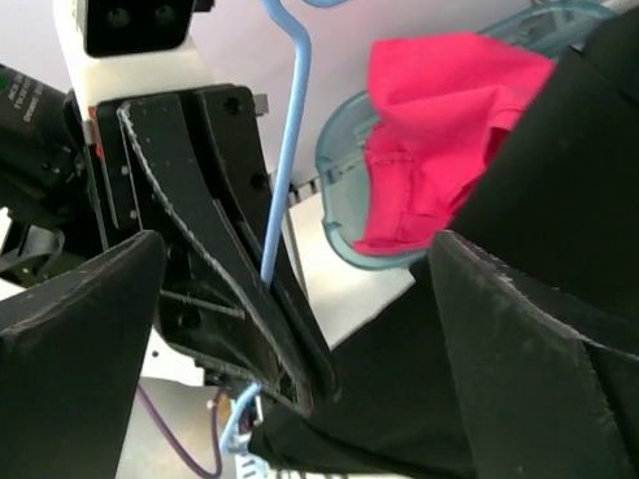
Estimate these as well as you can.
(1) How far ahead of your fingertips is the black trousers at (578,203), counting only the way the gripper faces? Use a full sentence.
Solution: In the gripper's forward direction, the gap from the tips to the black trousers at (578,203) measures 1.6 inches.
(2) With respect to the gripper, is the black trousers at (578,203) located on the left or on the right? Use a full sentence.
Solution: To center on the black trousers at (578,203), the arm must translate right.
